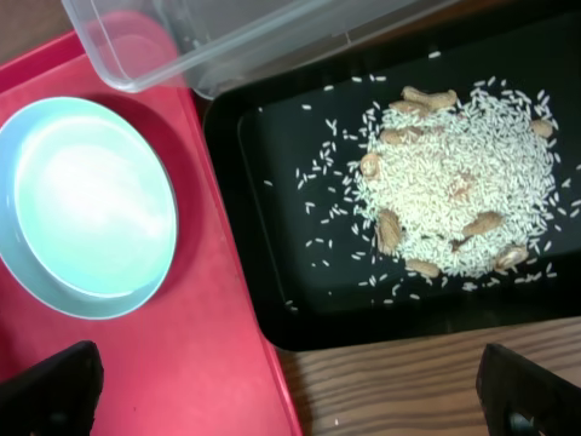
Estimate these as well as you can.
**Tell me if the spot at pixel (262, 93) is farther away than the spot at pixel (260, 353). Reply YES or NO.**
NO.

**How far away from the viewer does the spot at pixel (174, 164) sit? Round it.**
12 in.

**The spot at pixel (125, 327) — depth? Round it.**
14 in.

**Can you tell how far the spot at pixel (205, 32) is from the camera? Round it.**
11 in.

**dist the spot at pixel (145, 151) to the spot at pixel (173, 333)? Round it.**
6 in.

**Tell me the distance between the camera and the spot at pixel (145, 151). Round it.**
12 in.

